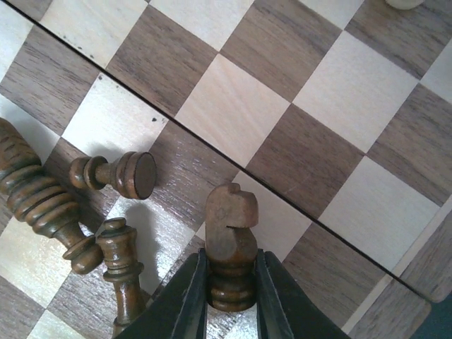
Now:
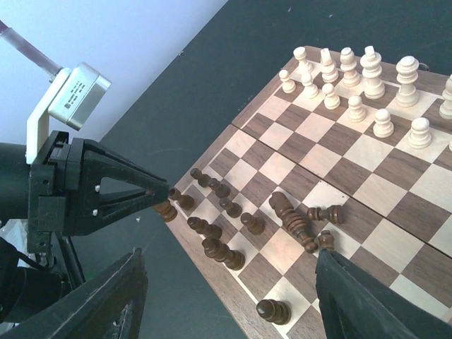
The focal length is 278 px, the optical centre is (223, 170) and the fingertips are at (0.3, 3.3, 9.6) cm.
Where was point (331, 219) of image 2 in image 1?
[123, 192]
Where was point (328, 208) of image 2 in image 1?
[117, 162]
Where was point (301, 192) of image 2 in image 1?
[56, 109]
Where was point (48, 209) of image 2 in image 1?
out of view
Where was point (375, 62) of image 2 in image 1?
out of view
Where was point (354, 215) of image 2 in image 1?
[180, 166]
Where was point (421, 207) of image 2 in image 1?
[313, 144]
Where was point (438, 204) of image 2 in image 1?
[344, 135]
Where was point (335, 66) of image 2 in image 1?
out of view
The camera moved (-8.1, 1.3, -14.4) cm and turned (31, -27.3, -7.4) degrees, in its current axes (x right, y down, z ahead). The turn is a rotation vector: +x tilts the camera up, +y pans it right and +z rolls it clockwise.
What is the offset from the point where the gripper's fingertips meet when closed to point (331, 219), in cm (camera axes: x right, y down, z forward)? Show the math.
In image 1: (123, 192)
Lens distortion: small
Without the rotation = (123, 192) rotated by (-31, 27.3, 7.4) degrees = (243, 357)
Shift in y = 357 - 219 = 138 px
Pixels from centre = 357 - 170 = 187 px
Depth = (focal length × move down - pixels from centre × move ahead) / shift = (278 × 1.3 - 187 × (-14.4)) / 138 = (361.4 - (-2692.8)) / 138 = 3054.2 / 138 = 22.1 cm
Right of the camera ≈ 8.7 cm
Down from the camera ≈ 4.0 cm
From the fingertips = (right, down, depth) - fingertips = (8.7, 4.0, 22.1) - (0.3, 3.3, 9.6) = (8.4, 0.7, 12.5) cm
Between the fingers? no
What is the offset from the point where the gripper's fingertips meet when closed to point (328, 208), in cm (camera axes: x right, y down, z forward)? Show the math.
In image 1: (117, 162)
Lens distortion: small
Without the rotation = (117, 162) rotated by (-31, 27.3, 7.4) degrees = (244, 318)
Shift in y = 318 - 208 = 110 px
Pixels from centre = 318 - 170 = 148 px
Depth = (focal length × move down - pixels from centre × move ahead) / shift = (278 × 1.3 - 148 × (-14.4)) / 110 = (361.4 - (-2131.2)) / 110 = 2492.6 / 110 = 22.7 cm
Right of the camera ≈ 8.7 cm
Down from the camera ≈ 3.1 cm
From the fingertips = (right, down, depth) - fingertips = (8.7, 3.1, 22.7) - (0.3, 3.3, 9.6) = (8.4, -0.2, 13.1) cm
Between the fingers? no
